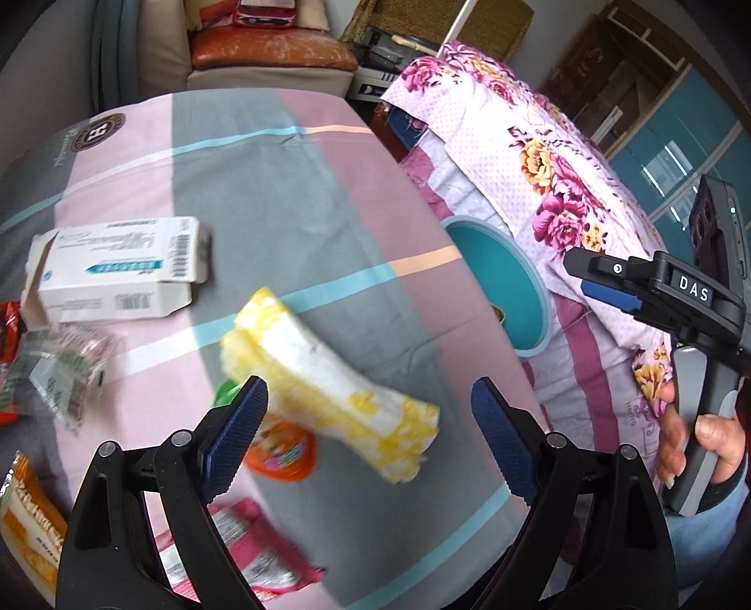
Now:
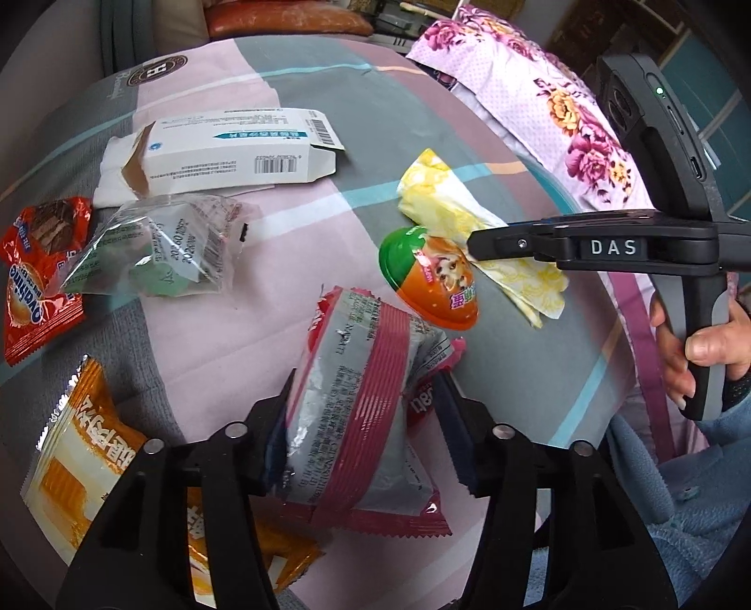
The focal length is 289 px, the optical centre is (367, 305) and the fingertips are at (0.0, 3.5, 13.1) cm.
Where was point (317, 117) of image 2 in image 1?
[187, 229]
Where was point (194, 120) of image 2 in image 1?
[81, 240]
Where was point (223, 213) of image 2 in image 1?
[88, 357]
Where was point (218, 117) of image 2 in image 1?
[99, 236]
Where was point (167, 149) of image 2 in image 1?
[54, 282]
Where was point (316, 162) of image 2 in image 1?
[168, 296]
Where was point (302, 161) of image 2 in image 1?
[155, 297]
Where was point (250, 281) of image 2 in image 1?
[112, 415]
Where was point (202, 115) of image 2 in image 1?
[90, 231]
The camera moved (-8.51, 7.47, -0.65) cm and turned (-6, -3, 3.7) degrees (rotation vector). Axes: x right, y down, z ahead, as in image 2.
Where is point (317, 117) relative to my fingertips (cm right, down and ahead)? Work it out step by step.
Match in image 1: (187, 229)
Lens distortion: too large to triangulate
Depth by eye ≈ 17.5 cm
Right of the camera ≈ -3.7 cm
Down from the camera ≈ -13.7 cm
Offset = (right, down, depth) - fingertips = (-3.7, -13.7, 17.5) - (0.0, 3.5, 13.1) = (-3.7, -17.2, 4.4) cm
Is that point where the fingertips would close? no
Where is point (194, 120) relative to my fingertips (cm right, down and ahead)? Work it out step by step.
Match in image 1: (81, 240)
Lens distortion: too large to triangulate
Depth by eye ≈ 13.4 cm
Right of the camera ≈ -11.3 cm
Down from the camera ≈ -12.1 cm
Offset = (right, down, depth) - fingertips = (-11.3, -12.1, 13.4) - (0.0, 3.5, 13.1) = (-11.3, -15.6, 0.3) cm
Is that point where the fingertips would close? no
